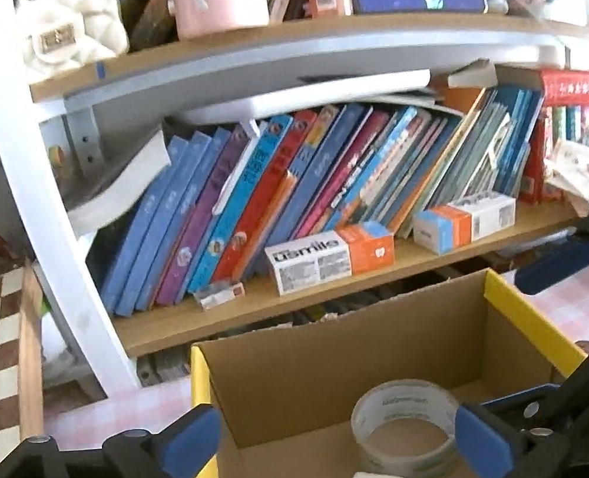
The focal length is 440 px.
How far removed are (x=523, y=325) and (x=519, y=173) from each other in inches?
15.84

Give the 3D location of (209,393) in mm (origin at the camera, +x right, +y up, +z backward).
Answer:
(-60, -104, -286)

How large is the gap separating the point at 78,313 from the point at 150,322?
0.107m

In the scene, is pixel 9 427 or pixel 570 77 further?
pixel 570 77

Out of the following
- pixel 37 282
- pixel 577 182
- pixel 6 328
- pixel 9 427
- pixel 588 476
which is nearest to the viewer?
pixel 588 476

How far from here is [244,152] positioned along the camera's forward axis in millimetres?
485

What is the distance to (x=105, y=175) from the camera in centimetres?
45.4

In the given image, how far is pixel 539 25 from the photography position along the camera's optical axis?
0.436 metres

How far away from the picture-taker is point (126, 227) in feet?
1.628

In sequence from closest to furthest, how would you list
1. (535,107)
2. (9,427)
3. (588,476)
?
(588,476)
(9,427)
(535,107)

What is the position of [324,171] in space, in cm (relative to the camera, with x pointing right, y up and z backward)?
(3.5, 8.2, -52.5)

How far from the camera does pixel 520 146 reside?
58.5 centimetres

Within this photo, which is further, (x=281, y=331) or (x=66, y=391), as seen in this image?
(x=66, y=391)

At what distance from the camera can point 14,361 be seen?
353 millimetres

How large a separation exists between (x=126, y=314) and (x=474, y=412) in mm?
481

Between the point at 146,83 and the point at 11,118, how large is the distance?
0.184 meters

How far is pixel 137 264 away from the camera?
500 millimetres

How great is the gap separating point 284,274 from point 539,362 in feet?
0.964

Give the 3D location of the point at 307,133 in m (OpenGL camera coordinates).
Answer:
(0.014, 0.124, -0.507)

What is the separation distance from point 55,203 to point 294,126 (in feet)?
0.896

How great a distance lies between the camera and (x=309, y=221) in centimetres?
53.8

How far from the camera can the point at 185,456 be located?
10.5cm
